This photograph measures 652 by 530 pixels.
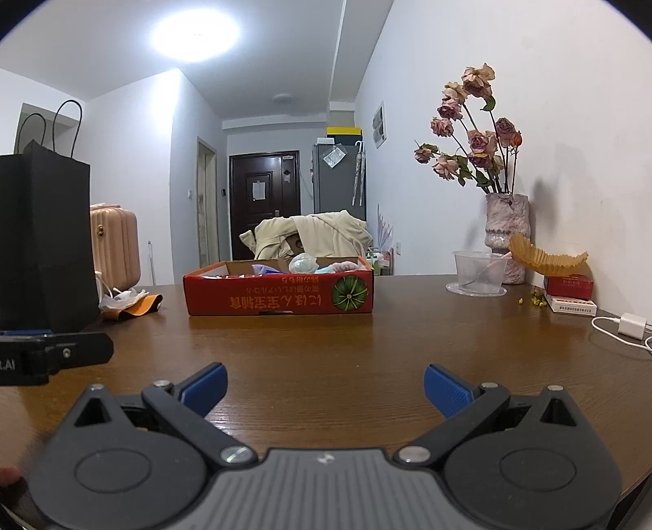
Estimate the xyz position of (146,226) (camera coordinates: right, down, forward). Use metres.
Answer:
(-1.833, -0.680, 2.609)

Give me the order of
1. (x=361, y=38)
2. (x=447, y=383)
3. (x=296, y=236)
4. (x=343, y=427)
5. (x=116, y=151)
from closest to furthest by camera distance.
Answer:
(x=447, y=383) → (x=343, y=427) → (x=296, y=236) → (x=361, y=38) → (x=116, y=151)

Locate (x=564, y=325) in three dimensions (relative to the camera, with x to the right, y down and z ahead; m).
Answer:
(0.387, 0.052, 0.383)

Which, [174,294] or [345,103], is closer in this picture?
[174,294]

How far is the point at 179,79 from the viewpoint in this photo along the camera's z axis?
233.0 cm

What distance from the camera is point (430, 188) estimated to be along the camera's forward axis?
4.624 feet

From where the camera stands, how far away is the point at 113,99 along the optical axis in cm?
221.8

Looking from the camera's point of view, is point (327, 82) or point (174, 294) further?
point (327, 82)

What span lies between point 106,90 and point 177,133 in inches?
48.91

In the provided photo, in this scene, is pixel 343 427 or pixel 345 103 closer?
pixel 343 427

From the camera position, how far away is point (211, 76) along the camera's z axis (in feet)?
8.610

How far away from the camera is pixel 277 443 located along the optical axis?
0.197 meters

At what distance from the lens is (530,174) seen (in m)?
0.651

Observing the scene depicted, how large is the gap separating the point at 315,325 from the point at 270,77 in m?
3.638

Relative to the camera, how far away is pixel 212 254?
4143 millimetres

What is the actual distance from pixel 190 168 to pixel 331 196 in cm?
170.8

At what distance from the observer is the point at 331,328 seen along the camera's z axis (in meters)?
0.430

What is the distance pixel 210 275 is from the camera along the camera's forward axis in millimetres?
599

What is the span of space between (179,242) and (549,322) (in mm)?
3207

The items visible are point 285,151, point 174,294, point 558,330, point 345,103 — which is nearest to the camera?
point 558,330

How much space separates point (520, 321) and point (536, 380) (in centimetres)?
20.2

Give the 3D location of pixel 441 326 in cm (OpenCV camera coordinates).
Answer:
(16.6, 4.8, 42.4)

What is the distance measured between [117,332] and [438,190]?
1.378 metres
